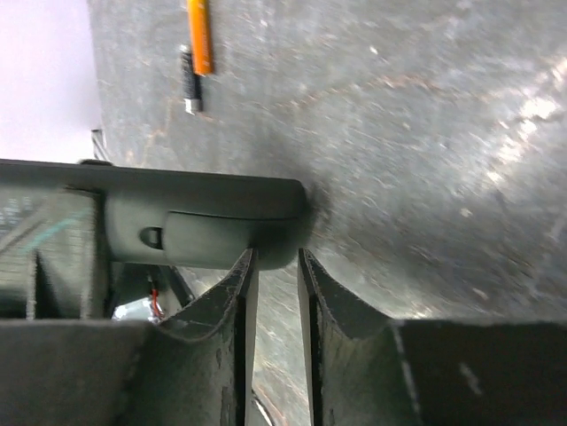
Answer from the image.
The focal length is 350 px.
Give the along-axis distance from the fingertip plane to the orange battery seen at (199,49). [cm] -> Approximately 12.4 cm.
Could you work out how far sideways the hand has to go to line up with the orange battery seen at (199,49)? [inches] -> 1.8 in left.
